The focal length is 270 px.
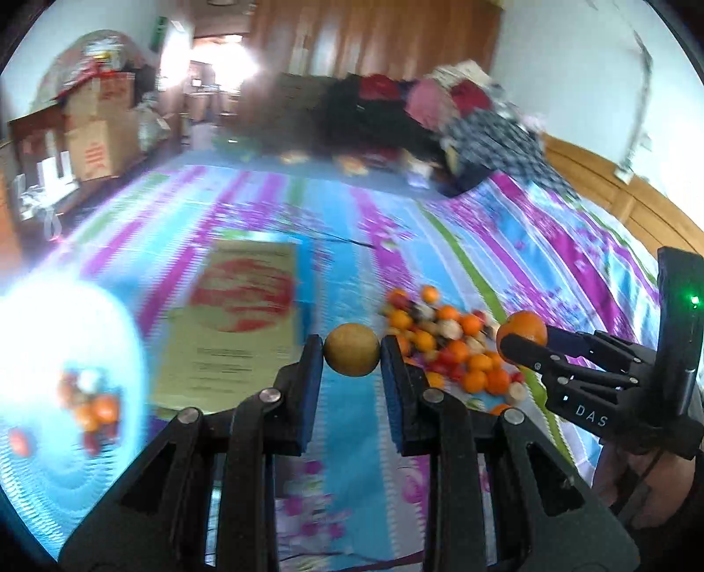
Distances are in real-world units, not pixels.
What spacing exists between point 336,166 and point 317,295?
0.881m

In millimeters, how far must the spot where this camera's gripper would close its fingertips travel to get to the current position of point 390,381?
42

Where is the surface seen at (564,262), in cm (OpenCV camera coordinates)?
(67.4, -5.3, 63.9)

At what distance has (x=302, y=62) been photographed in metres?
1.472

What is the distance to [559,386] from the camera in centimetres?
10.3

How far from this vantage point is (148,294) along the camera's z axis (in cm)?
36.3

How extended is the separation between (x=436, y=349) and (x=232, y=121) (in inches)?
84.11

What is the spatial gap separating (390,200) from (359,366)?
900 millimetres

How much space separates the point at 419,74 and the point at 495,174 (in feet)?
4.155

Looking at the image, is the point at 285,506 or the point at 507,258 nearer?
the point at 285,506

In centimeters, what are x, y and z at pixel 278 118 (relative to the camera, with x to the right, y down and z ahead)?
(-48.4, -113.5, 161.4)

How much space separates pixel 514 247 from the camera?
807 millimetres

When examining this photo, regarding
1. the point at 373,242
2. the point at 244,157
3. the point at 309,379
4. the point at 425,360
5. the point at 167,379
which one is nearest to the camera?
the point at 309,379

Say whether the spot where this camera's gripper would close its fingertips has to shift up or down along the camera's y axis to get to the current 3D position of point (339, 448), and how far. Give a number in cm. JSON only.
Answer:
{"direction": "down", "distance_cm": 15.5}

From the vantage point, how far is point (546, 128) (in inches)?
44.36

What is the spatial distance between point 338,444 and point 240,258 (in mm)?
250

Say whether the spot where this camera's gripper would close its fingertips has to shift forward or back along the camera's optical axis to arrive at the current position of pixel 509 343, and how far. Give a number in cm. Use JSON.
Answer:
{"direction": "forward", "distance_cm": 3.6}

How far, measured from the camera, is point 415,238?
0.729 metres

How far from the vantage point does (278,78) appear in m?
1.483

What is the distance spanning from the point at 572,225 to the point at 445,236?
46.4cm

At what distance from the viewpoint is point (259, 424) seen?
63 mm

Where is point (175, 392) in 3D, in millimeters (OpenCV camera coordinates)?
(-132, 87, 162)

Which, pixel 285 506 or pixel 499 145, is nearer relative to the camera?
pixel 285 506

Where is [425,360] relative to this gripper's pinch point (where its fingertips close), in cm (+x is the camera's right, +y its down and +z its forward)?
(12.1, 9.0, 26.1)

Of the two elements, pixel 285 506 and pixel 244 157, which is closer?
pixel 285 506

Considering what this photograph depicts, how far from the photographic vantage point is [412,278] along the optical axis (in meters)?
0.570

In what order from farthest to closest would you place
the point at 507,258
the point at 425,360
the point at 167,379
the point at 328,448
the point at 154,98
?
the point at 154,98
the point at 507,258
the point at 425,360
the point at 328,448
the point at 167,379
